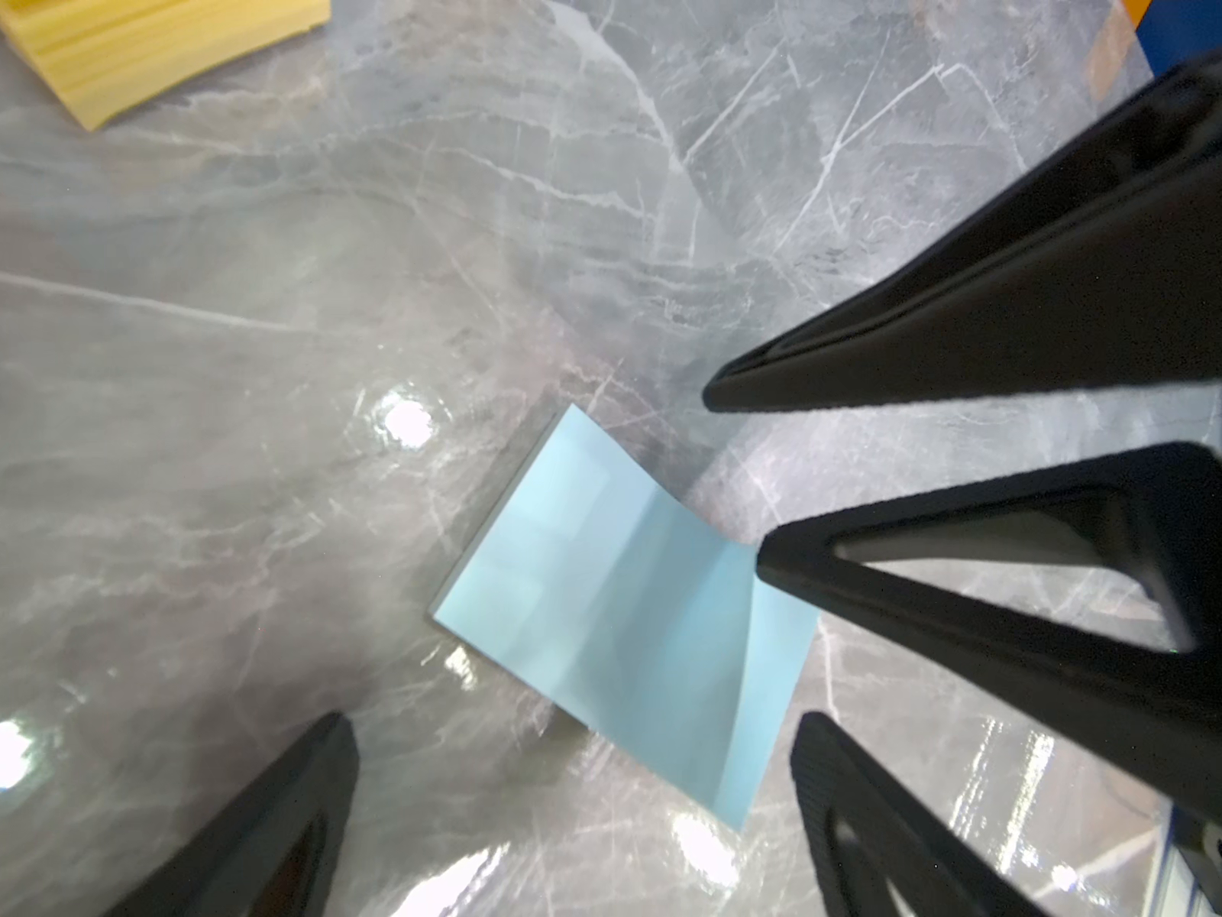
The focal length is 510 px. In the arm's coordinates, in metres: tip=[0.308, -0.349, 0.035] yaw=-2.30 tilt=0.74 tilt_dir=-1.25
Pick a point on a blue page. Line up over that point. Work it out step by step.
Blue page: pixel (605, 597)
Where the gripper would land: (536, 705)
Offset right in the picture ~ 0.013 m
Offset up in the picture ~ 0.022 m
Picture right, in the arm's axes = (cos(yaw), sin(yaw)) = (cos(-2.30), sin(-2.30)) = (-0.666, -0.746)
Picture up, in the arm's axes = (-sin(yaw), cos(yaw)) = (0.746, -0.666)
Move = offset right * picture right + offset up * picture up = 0.013 * (-0.666, -0.746) + 0.022 * (0.746, -0.666) = (0.008, -0.024) m
Target = tip + move = (0.308, -0.349) + (0.008, -0.024) = (0.316, -0.373) m
Length of the move = sqrt(0.008**2 + (-0.024)**2) = 0.025 m
Lined up before moving (within 0.02 m)? 0.025 >= 0.02, so no
